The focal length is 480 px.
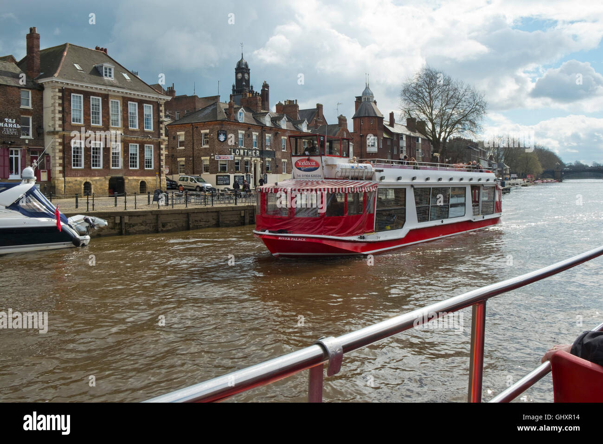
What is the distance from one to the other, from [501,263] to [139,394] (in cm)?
1348

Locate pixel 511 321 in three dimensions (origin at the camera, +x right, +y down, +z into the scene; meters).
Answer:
(4.28, 2.02, 9.84)

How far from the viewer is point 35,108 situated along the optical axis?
3491 cm

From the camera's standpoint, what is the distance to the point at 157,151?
138 feet

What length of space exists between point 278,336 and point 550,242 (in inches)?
685

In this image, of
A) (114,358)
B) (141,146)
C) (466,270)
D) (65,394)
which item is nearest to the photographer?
(65,394)

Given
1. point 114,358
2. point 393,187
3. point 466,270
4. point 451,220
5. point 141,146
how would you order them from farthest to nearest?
1. point 141,146
2. point 451,220
3. point 393,187
4. point 466,270
5. point 114,358

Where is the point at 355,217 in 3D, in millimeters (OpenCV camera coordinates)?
(1812, -149, 16312)

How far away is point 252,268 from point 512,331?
8881 mm

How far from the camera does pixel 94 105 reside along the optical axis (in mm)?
37031

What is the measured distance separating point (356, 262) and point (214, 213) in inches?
568

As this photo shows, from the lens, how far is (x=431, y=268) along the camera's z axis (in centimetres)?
1570

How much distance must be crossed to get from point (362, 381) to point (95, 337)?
535 cm

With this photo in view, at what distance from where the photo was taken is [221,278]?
47.6 feet

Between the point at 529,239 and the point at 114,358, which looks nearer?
the point at 114,358

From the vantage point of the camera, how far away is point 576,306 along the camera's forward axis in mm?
10930

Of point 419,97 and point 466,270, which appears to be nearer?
point 466,270

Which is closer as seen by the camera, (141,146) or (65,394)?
(65,394)

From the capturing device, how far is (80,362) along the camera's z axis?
8.14 metres

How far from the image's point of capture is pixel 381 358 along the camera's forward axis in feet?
26.6

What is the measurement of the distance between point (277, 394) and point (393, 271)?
353 inches

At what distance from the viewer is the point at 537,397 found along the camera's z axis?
640 cm

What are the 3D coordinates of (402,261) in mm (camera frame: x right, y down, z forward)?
(3529, 1371, 16875)
